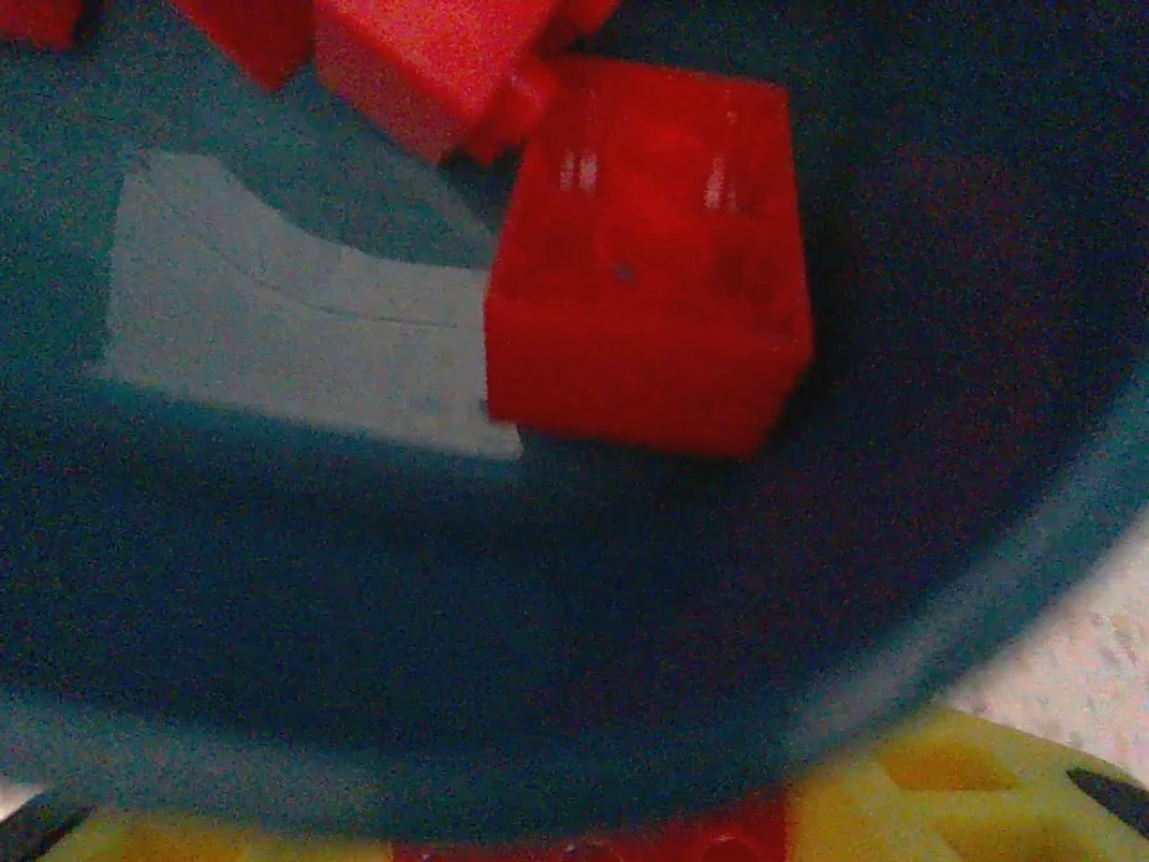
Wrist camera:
The true width of the red lego at pixel (x=649, y=300) is 3.1 centimeters.
